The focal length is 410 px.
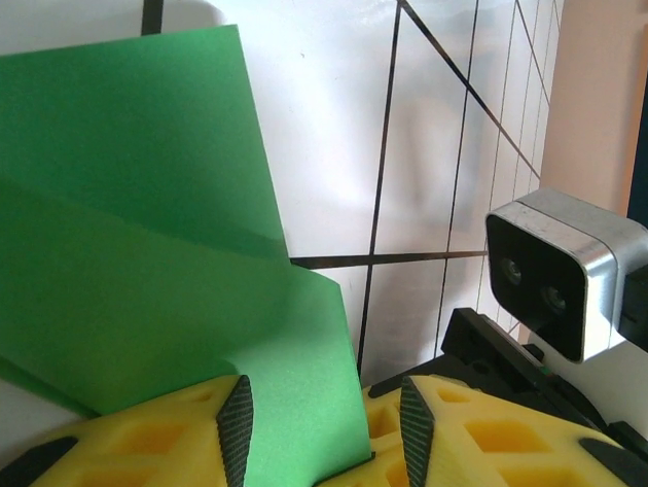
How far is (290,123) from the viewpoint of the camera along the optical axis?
0.361 feet

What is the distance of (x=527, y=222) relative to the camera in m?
0.124

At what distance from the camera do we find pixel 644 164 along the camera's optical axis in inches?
22.24

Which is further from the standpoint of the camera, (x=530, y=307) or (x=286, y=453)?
(x=530, y=307)

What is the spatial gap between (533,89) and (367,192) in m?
0.379

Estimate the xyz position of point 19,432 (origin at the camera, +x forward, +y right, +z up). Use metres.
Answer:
(0.064, -0.049, -0.030)

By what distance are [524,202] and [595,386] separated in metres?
0.073

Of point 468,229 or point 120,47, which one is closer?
point 120,47

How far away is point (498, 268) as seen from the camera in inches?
5.69

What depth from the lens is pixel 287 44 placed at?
0.105 metres

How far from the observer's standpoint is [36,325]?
2.48 inches

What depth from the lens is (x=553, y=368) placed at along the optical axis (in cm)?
16.1

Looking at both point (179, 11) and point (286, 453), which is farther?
point (286, 453)

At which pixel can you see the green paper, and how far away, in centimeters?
[148,254], 7.5 centimeters

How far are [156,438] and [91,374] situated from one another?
0.016m

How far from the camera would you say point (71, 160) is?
0.063m

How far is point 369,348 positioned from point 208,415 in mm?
106

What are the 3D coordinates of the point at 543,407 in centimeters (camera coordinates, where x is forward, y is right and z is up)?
(13.5, 7.3, -5.5)
